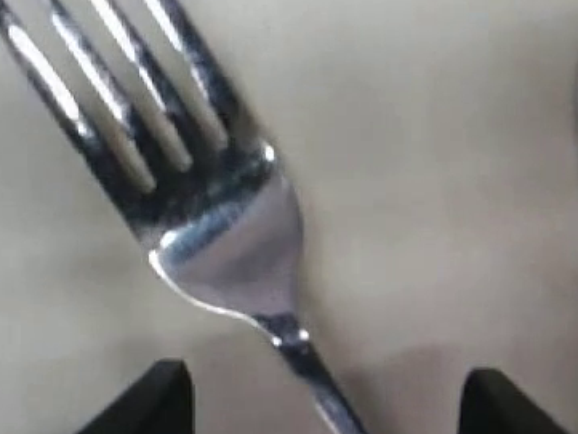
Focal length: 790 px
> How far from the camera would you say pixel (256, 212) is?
12.8 centimeters
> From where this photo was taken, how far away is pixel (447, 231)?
13.3 centimeters
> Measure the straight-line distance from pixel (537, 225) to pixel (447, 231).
1.7 centimeters
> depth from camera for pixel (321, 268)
13.1 centimeters
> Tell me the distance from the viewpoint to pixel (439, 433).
14.1 centimeters
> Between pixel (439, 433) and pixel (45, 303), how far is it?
7.1 centimeters
